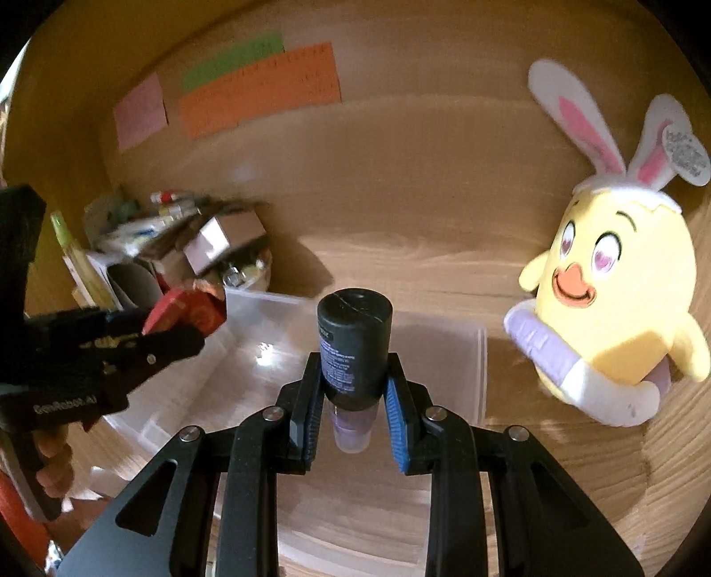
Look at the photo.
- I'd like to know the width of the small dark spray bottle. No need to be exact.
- 24 millimeters.
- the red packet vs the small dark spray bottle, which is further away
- The red packet.
